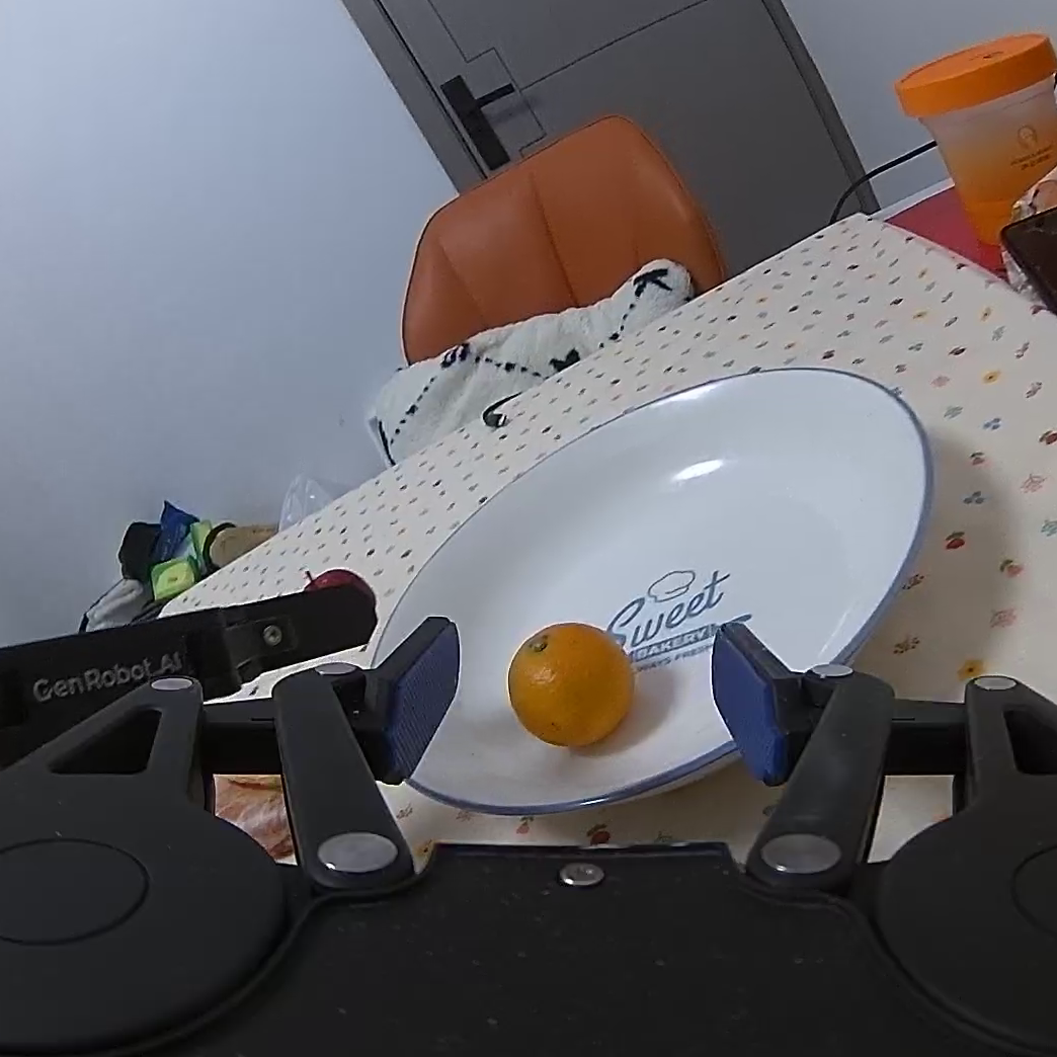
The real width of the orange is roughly 4cm.
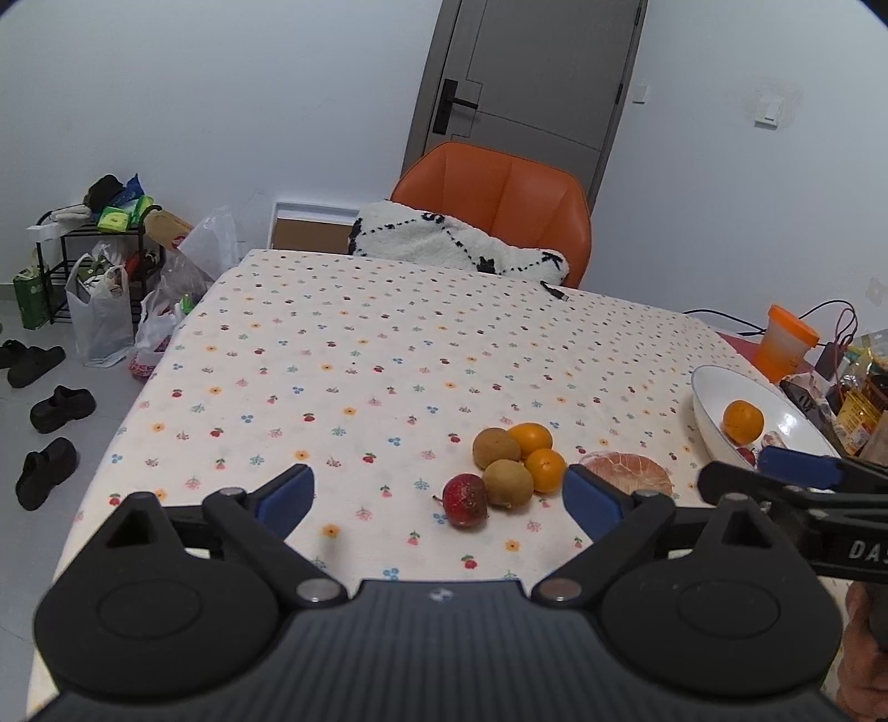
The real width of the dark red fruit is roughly 2cm.
